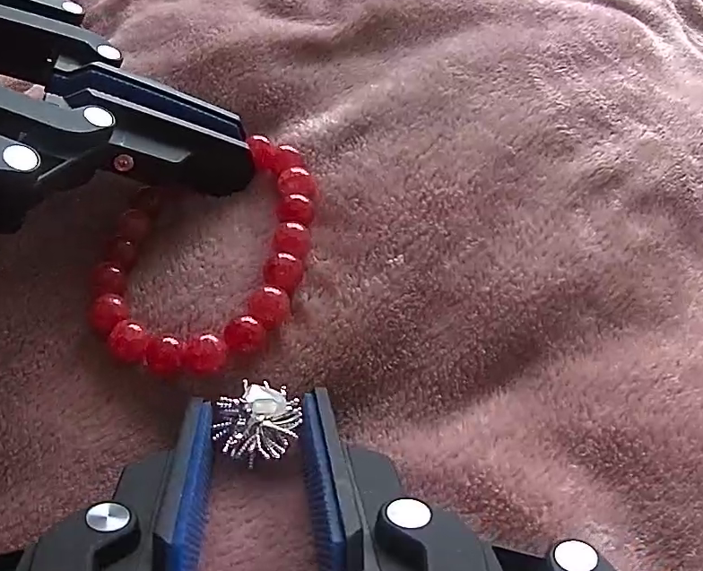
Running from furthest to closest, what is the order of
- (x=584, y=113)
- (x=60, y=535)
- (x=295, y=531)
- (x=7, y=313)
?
(x=584, y=113) → (x=7, y=313) → (x=295, y=531) → (x=60, y=535)

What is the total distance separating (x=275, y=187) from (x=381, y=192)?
0.094 feet

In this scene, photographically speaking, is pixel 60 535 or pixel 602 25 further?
pixel 602 25

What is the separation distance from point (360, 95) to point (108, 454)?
0.126 m

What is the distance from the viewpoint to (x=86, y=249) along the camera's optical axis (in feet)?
0.442

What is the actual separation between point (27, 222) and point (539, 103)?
0.160m

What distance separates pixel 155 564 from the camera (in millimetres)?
67

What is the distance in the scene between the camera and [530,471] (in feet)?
0.350

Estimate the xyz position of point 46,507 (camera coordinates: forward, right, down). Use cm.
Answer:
(9.7, -6.3, 4.8)

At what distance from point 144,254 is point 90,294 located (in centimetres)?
1.8

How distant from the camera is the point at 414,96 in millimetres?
165

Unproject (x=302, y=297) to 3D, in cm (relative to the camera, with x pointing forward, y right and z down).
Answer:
(13.0, -1.2, 0.3)

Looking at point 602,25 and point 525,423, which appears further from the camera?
point 602,25

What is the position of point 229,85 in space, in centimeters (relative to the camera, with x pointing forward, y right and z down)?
(16.7, -3.8, -6.5)

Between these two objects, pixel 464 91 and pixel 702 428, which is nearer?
pixel 702 428

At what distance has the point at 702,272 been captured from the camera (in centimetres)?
13.3

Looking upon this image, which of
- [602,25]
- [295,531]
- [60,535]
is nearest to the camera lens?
[60,535]

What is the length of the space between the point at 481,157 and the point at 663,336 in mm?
70

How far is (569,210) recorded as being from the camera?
0.143 meters

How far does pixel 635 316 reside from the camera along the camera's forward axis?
0.415 ft

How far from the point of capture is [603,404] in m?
0.115

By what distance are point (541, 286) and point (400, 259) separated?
0.118 feet

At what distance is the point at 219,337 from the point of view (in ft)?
0.401
